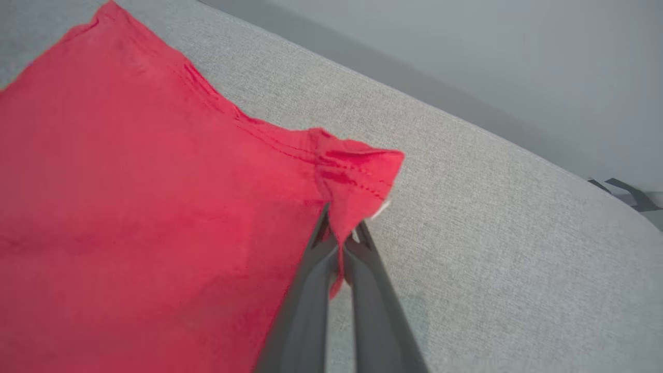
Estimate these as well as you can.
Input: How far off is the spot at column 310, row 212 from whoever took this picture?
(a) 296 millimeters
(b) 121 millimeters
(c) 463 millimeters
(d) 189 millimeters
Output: (d)
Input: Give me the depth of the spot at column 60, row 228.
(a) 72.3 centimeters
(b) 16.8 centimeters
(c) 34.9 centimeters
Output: (b)
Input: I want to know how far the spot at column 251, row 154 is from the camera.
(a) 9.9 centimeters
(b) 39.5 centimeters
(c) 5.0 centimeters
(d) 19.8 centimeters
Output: (d)
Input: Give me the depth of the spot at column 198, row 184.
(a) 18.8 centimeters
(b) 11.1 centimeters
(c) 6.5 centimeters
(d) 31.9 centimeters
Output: (a)
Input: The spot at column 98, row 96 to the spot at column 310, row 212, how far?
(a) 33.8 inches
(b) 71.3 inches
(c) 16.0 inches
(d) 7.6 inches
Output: (d)
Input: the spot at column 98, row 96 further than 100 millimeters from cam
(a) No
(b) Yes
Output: (b)
